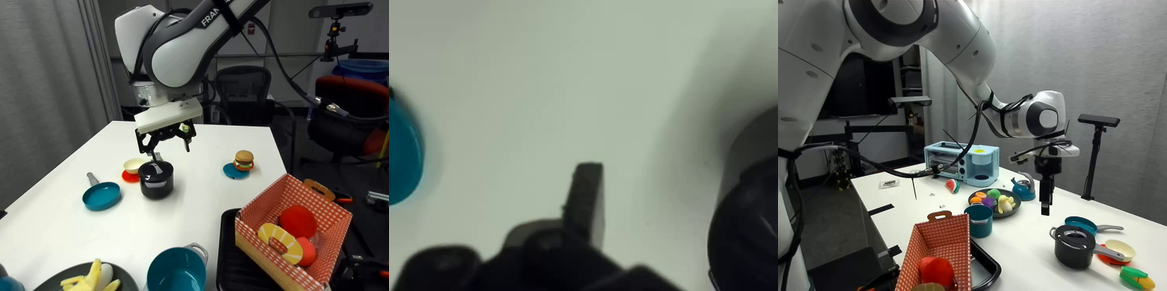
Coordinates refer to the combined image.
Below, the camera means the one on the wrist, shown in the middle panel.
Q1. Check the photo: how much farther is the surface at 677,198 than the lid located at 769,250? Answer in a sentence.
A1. The surface at 677,198 sits 104 mm further back.

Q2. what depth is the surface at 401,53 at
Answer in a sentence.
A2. The surface at 401,53 sits about 385 mm away.

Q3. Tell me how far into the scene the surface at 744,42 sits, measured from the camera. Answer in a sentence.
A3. The depth is 322 mm.

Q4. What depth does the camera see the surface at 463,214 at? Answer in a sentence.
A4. Its depth is about 429 mm.

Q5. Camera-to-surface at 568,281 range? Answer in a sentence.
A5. I'd estimate 105 mm.

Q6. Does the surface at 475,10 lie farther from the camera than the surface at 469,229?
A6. no

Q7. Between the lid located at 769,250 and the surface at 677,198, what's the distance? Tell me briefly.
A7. 109 mm

